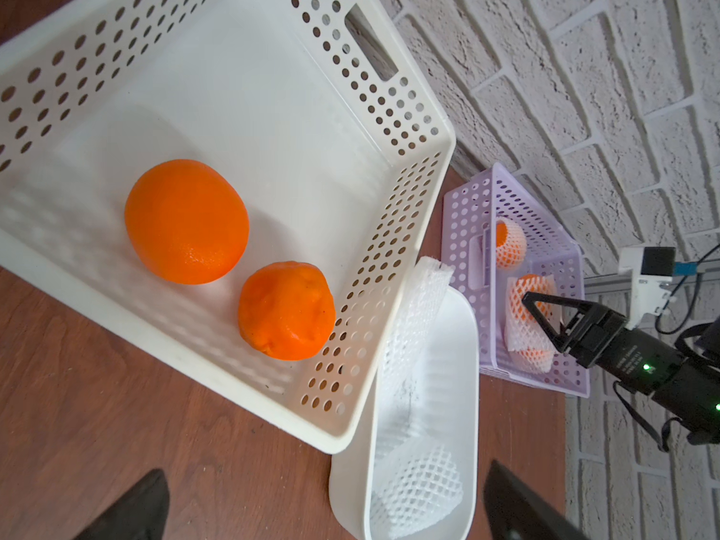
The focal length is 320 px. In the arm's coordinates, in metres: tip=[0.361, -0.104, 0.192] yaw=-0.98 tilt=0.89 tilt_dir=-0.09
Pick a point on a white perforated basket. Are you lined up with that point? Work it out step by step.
White perforated basket: pixel (26, 97)
Spot straight below the gripper: (176, 406)
Offset right in the picture ≈ -0.096 m
Offset up in the picture ≈ 0.153 m
Picture right, in the arm's axes = (cos(yaw), sin(yaw)) = (cos(-0.98), sin(-0.98)) = (0.557, -0.830)
Picture up, in the arm's axes = (-sin(yaw), cos(yaw)) = (0.830, 0.557)
Move = offset right · picture right + offset up · picture up = -0.096 · (0.557, -0.830) + 0.153 · (0.830, 0.557) = (0.074, 0.165) m
New position = tip + move = (0.361, -0.104) + (0.074, 0.165) = (0.435, 0.061) m
Length of the move = √(0.074² + 0.165²) = 0.181 m
Lined up (within 0.02 m)? 0.181 ≥ 0.02, so no
